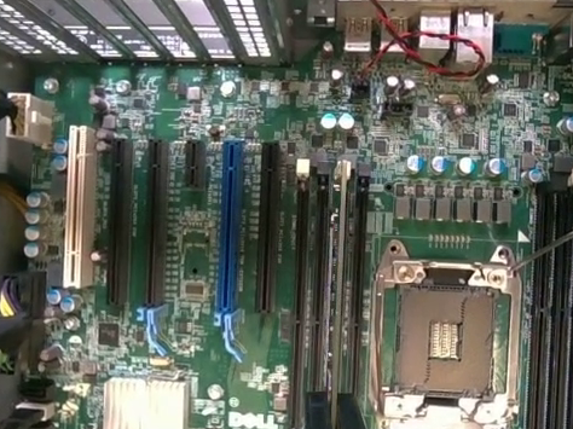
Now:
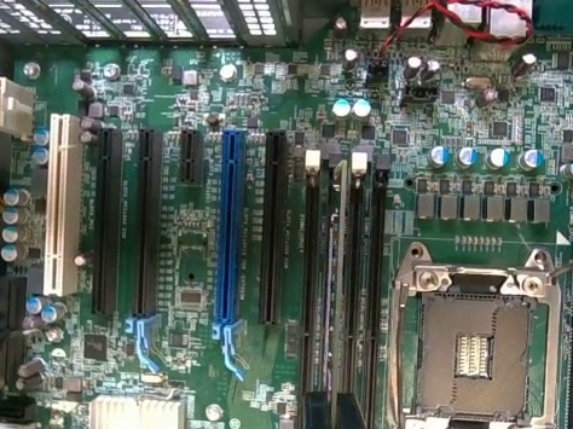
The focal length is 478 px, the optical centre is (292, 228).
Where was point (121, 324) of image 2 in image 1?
[132, 313]
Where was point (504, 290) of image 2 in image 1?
[472, 282]
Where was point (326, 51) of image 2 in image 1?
[315, 70]
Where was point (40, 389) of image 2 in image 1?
[58, 372]
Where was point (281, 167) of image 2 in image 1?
[274, 173]
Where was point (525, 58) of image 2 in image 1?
[489, 78]
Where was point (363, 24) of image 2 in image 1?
[347, 48]
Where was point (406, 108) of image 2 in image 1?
[386, 121]
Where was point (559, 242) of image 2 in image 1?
[520, 239]
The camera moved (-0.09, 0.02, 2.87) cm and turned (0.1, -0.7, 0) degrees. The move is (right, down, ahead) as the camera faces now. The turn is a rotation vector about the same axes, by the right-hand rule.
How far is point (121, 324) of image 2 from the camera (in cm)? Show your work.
Match in image 1: (132, 313)
Lens distortion: small
Without the rotation = (132, 313) rotated by (-0.1, 0.7, 0) degrees = (138, 314)
Disparity in x = 138 - 121 = 17 px
Pixels from centre = 138 - 292 = -154 px
Depth = (focal length * move right - pixels from centre * move ahead) / disparity = (478 * (-0.09) - (-154) * 2.87) / 17 = (-43.02 - (-441.98)) / 17 = 398.96 / 17 = 23.5 cm
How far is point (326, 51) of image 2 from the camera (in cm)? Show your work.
Match in image 1: (315, 70)
Lens distortion: small
Without the rotation = (315, 70) rotated by (-0.1, 0.7, 0) degrees = (321, 71)
Disparity in y = 71 - 51 = 20 px
Pixels from centre = 71 - 228 = -157 px
Depth = (focal length * move down - pixels from centre * move ahead) / disparity = (478 * 0.02 - (-157) * 2.87) / 20 = (9.56 - (-450.59)) / 20 = 460.15 / 20 = 23.0 cm
